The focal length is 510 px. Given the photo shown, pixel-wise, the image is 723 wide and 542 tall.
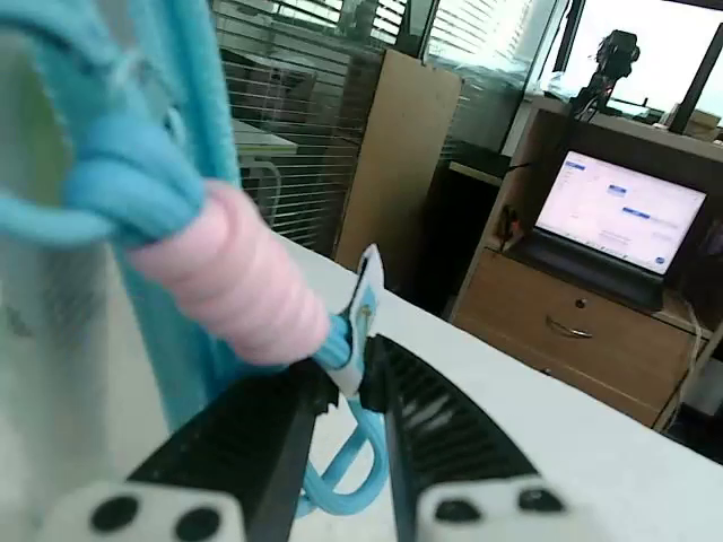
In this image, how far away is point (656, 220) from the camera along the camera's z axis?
4.197 ft

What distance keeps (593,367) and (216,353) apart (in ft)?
4.176

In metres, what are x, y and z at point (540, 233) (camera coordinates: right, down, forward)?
(0.518, -0.089, 1.440)

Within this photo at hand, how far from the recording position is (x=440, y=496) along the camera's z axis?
0.256 ft

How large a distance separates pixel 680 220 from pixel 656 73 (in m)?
0.816

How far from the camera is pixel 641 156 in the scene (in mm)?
1274

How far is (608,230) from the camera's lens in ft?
4.402

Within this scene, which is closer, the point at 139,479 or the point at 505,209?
the point at 139,479

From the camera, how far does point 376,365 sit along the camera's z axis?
12.0cm

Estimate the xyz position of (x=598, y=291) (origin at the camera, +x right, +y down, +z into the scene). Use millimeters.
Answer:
(560, 63, 1188)

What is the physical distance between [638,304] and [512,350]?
12.45 inches

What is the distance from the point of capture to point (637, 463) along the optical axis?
1.314ft

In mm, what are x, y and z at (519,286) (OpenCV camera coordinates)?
(408, 54, 1283)

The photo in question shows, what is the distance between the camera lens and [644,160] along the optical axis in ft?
4.178

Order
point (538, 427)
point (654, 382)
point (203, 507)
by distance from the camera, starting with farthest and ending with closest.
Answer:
point (654, 382)
point (538, 427)
point (203, 507)

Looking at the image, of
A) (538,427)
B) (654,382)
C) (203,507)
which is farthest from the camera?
(654,382)

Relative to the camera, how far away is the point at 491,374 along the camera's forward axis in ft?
1.592

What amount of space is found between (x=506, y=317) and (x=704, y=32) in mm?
1242

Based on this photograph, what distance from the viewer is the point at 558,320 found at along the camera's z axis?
1.243m

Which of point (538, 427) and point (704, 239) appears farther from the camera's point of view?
point (704, 239)

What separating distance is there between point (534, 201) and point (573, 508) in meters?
1.458

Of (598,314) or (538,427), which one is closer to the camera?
(538,427)

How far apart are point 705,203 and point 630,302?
0.322 meters
